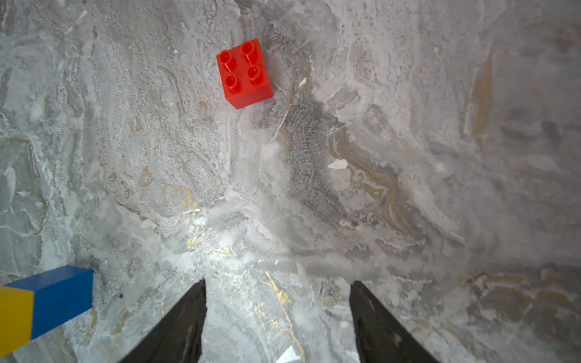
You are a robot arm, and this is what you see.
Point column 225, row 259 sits 6.2 inches from the camera.
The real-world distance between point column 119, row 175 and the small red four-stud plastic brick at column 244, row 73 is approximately 5.4 inches.
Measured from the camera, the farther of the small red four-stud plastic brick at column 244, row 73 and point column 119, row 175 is point column 119, row 175.
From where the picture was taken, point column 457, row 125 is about 5.2 inches away.
